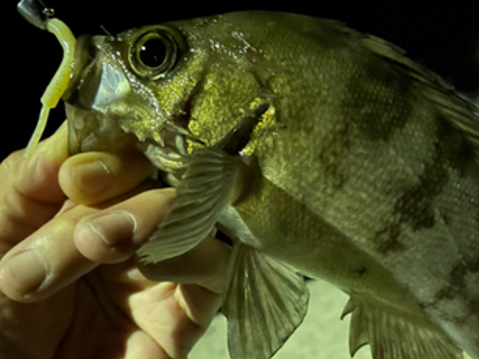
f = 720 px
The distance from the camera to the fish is 9 inches.
